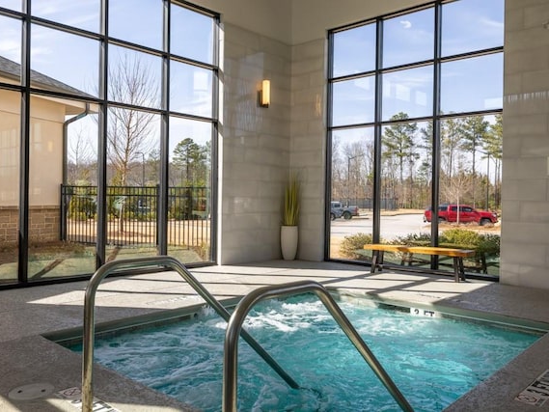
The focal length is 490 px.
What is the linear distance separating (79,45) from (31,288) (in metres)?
2.87

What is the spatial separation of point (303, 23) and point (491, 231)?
174 inches

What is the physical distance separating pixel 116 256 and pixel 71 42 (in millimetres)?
2633

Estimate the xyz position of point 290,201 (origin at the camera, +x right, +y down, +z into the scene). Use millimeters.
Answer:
(267, -79, 8018)

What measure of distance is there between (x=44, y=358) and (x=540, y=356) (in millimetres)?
3095

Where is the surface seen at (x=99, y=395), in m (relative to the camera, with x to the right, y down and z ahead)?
(-0.87, 0.94, 2.43)

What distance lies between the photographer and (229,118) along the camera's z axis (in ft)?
24.1

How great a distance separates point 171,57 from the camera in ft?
22.0

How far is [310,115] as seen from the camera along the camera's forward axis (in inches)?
313

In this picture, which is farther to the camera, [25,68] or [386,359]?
[25,68]

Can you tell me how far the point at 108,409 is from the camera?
88.8 inches

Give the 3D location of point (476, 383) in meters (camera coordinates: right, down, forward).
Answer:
(1.28, 1.12, 3.12)

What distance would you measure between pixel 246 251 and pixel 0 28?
4.34 meters

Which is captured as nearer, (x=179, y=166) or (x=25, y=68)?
(x=25, y=68)

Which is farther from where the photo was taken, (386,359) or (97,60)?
(97,60)

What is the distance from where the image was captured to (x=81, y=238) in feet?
19.3

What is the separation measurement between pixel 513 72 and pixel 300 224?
12.5 feet

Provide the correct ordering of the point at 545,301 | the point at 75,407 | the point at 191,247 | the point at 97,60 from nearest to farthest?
the point at 75,407 → the point at 545,301 → the point at 97,60 → the point at 191,247

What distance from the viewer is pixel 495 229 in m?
6.18

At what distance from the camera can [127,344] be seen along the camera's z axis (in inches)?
146

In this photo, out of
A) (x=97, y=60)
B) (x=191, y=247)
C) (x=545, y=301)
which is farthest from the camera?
(x=191, y=247)

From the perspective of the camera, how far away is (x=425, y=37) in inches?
268

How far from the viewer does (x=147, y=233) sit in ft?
21.5
